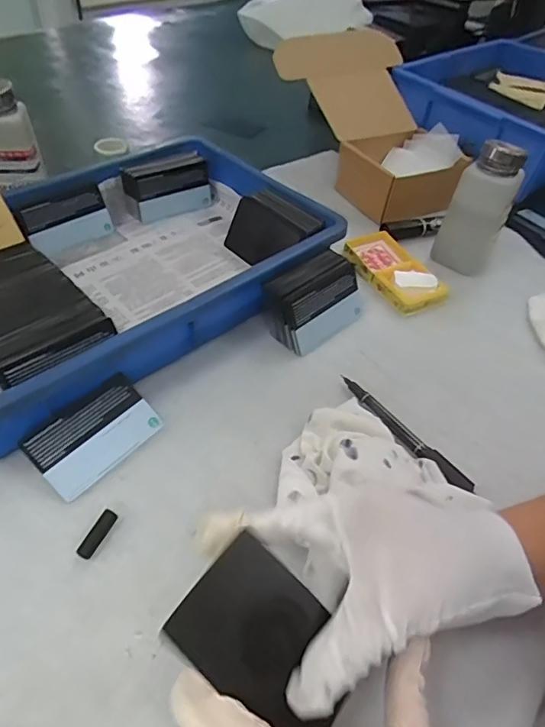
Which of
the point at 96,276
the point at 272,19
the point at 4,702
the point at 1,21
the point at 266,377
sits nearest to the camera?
the point at 4,702

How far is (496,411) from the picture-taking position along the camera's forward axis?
1.331ft

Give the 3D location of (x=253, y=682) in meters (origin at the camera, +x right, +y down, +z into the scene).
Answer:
(-0.008, 0.129, 0.197)

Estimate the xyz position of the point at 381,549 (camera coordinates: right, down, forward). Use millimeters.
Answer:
(50, 85, 224)

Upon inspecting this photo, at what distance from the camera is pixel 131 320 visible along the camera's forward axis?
43.4 cm

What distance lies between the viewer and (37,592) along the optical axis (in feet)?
0.94

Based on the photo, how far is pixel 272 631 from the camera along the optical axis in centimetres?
20.8

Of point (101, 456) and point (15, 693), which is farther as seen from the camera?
point (101, 456)

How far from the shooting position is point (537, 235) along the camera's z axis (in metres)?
0.59

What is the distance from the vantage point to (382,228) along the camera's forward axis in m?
0.54

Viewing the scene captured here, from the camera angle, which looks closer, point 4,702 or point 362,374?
point 4,702

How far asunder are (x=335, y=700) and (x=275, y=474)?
0.532 feet

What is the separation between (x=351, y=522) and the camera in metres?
0.23

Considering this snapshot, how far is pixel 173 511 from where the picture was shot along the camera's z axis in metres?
0.33

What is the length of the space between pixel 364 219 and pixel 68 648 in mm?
512

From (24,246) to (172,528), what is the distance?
0.28 meters

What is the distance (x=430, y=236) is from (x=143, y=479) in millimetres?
414

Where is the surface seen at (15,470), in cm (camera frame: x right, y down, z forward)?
(-17.5, 7.3, 33.2)

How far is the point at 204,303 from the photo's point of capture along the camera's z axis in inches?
14.87

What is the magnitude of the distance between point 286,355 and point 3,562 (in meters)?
0.25

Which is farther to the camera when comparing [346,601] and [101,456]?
[101,456]

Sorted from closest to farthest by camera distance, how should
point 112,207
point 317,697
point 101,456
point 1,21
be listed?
point 317,697, point 101,456, point 112,207, point 1,21

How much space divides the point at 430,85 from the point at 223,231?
337 millimetres
